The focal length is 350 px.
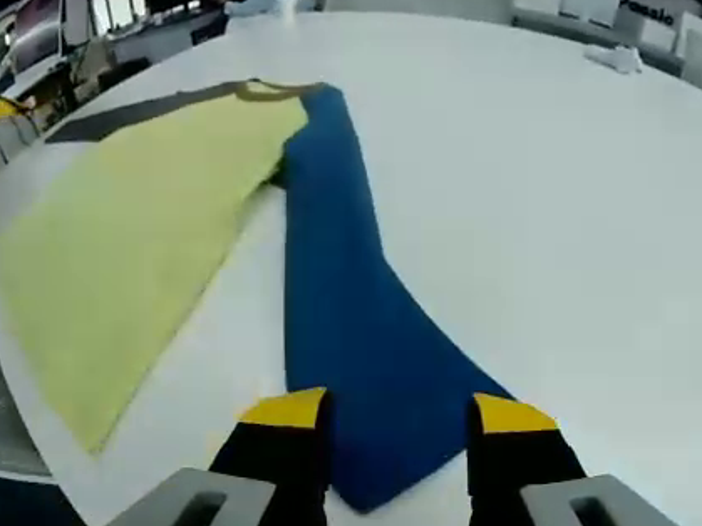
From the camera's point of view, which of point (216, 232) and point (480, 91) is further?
point (480, 91)

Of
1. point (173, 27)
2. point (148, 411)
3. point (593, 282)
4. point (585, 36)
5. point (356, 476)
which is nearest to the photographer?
point (356, 476)

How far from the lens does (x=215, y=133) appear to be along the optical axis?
1.161 feet

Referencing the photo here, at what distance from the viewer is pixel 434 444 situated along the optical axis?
138mm

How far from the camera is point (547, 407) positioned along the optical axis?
0.462 feet

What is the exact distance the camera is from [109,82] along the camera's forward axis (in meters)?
2.098

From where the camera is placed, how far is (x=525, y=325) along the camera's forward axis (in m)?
0.173

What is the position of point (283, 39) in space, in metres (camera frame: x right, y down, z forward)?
(-0.168, -0.510, 0.694)

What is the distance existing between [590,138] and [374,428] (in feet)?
1.196

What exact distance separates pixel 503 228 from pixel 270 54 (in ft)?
1.946

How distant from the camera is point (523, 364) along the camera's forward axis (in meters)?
0.158

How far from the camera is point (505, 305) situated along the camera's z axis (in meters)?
0.184

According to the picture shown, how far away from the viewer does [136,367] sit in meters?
0.172

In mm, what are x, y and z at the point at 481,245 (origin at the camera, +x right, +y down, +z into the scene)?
(83, -10, 216)

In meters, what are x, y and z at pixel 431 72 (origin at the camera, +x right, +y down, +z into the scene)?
(0.112, -0.272, 0.448)

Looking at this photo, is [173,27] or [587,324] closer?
[587,324]

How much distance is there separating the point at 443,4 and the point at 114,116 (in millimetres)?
2489

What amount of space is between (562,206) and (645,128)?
0.288 m

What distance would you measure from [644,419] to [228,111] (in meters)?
0.485

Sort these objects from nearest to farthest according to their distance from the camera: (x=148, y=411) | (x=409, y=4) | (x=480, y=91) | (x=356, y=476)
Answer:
1. (x=356, y=476)
2. (x=148, y=411)
3. (x=480, y=91)
4. (x=409, y=4)

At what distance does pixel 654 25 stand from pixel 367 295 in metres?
2.276

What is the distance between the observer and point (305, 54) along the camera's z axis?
0.565m
